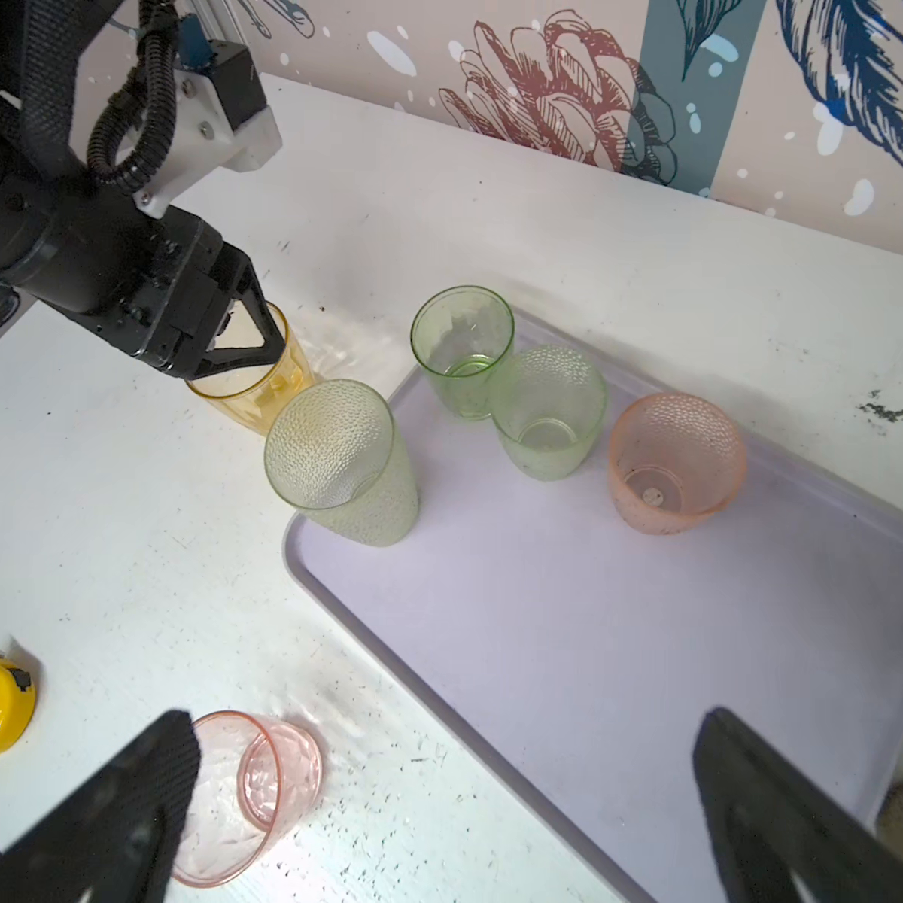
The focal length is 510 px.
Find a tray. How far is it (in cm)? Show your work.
Location: (567, 631)
Edge pixels: (486, 765), (780, 447)
Span in pixels = √((780 - 486)² + (765 - 447)²) = 433 px
Physical span ≈ 28.1 cm
Distance from the camera = focal length × physical span / span in pixels = 510 × 28.1 / 433 = 33.1 cm
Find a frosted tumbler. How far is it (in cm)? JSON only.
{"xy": [235, 807], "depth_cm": 33.1}
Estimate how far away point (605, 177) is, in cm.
49.7
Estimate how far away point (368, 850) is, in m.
0.309
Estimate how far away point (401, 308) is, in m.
0.475
